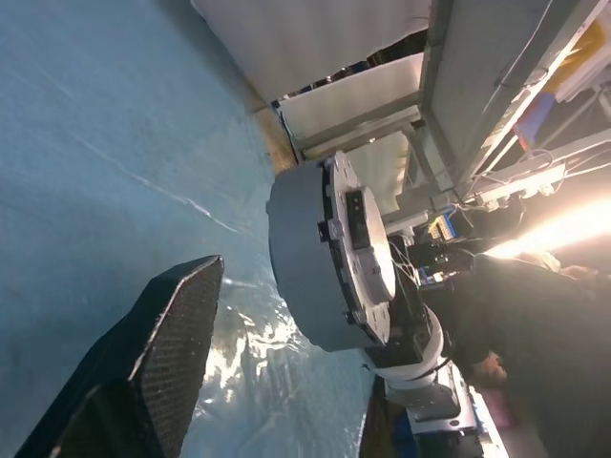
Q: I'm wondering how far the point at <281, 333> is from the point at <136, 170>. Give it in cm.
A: 22.6
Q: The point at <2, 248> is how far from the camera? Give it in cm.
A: 13.3
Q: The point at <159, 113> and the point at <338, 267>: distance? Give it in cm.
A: 25.1
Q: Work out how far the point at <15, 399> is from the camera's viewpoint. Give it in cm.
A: 11.7
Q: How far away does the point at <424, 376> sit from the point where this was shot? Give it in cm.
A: 29.8
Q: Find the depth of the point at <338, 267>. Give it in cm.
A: 13.4
